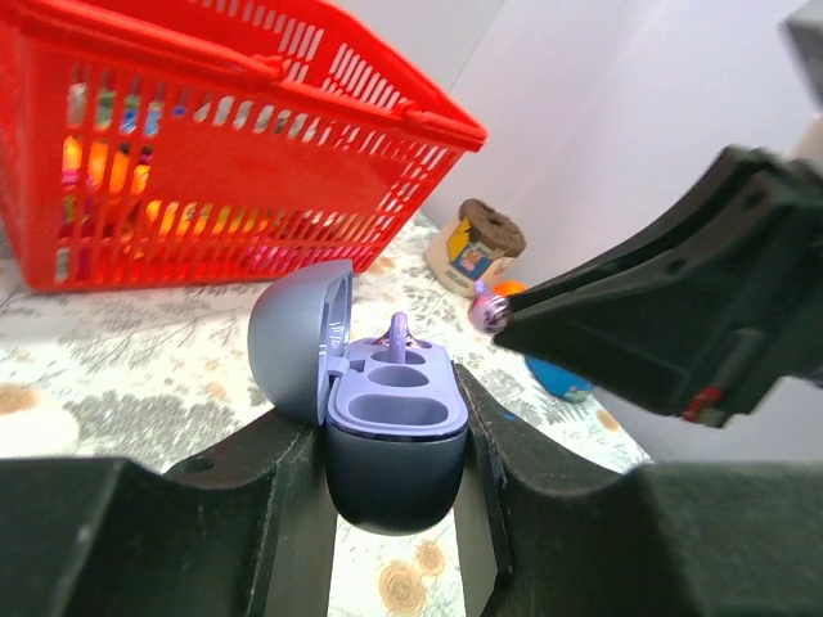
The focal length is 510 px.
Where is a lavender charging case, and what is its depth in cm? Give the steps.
Pixel: (383, 399)
Edges: (292, 274), (445, 515)
Apparent size = √((445 − 292)² + (515 − 274)²) = 285 px
True size ≈ 5.5 cm
Distance from the camera = focal length × true size ÷ apparent size = 510 × 5.5 ÷ 285 = 9.8 cm
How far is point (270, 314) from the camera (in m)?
0.089
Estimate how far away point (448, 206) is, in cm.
97.2
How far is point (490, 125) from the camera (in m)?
0.895
